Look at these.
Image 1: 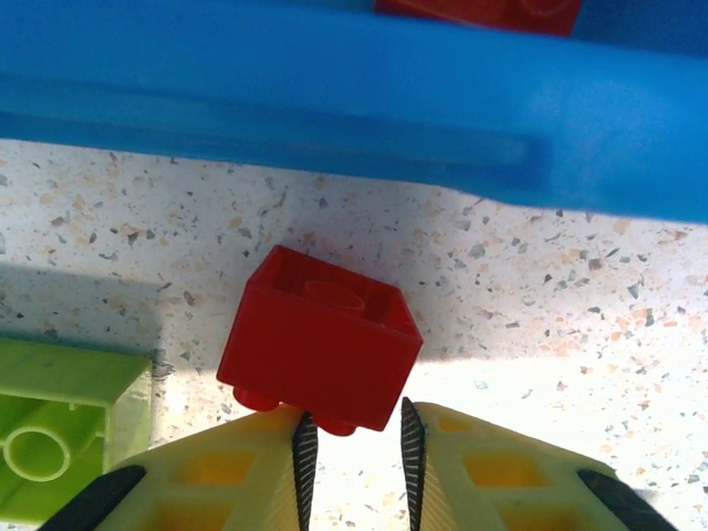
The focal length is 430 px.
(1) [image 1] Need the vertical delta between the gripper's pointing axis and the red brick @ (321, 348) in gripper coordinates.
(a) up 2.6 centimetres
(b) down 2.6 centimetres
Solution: a
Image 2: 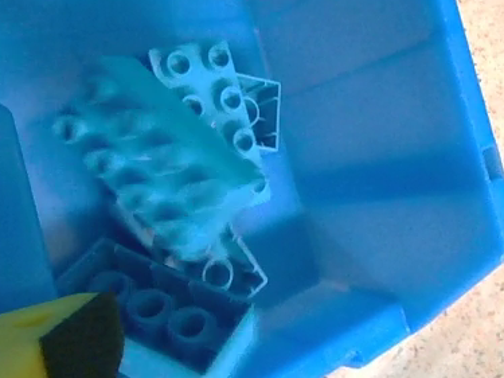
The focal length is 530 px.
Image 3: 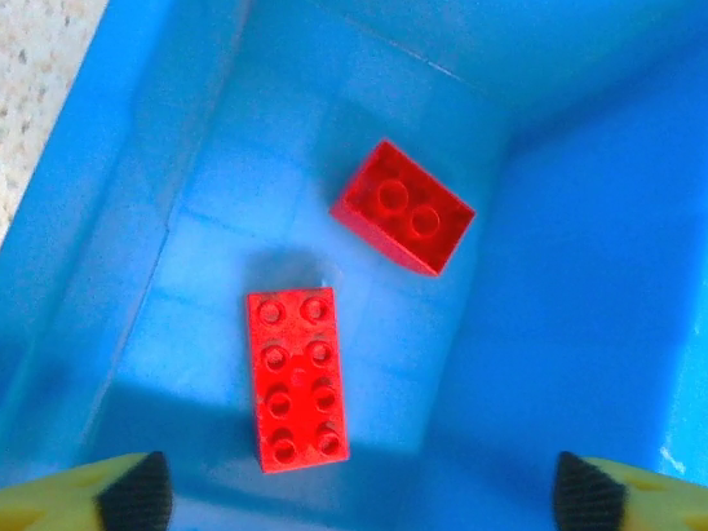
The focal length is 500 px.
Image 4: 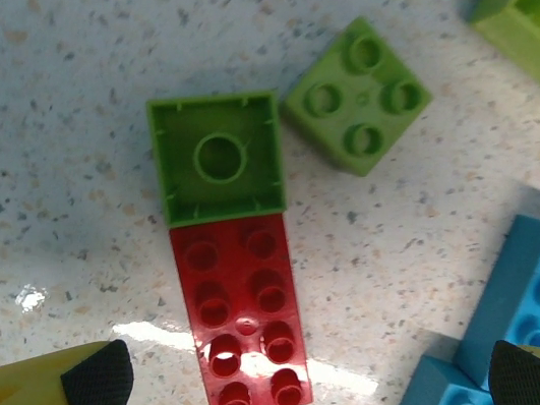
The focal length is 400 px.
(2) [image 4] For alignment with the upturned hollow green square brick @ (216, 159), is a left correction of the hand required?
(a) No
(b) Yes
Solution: b
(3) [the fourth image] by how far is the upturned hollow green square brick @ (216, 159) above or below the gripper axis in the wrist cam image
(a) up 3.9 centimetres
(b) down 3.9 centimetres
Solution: a
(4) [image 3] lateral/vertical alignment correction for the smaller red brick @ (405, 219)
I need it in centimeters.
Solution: right 1.6 centimetres, then up 1.1 centimetres
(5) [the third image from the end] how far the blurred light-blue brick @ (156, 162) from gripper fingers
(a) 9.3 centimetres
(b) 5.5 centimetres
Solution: a
